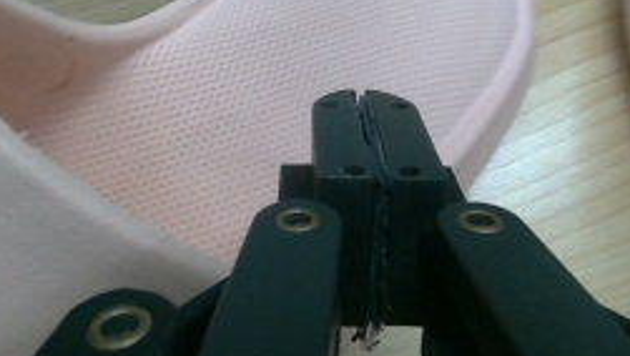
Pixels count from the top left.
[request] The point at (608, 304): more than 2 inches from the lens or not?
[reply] yes
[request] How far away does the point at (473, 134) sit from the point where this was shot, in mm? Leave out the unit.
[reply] 140
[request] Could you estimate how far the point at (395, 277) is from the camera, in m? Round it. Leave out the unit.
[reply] 0.08
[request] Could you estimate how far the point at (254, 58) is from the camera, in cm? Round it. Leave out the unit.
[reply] 14
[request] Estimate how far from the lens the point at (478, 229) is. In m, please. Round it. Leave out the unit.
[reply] 0.07
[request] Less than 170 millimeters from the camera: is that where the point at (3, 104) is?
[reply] yes
